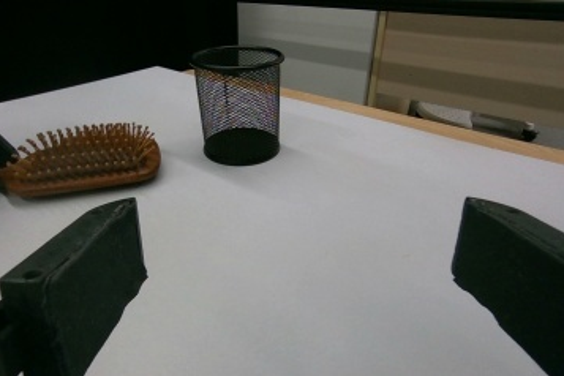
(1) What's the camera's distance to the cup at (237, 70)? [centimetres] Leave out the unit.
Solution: 28.8
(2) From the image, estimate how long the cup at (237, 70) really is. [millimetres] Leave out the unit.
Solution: 125
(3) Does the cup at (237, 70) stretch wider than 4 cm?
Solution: yes
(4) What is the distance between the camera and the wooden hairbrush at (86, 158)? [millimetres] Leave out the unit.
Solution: 305
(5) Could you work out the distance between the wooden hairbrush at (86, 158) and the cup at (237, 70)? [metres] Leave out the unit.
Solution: 0.156
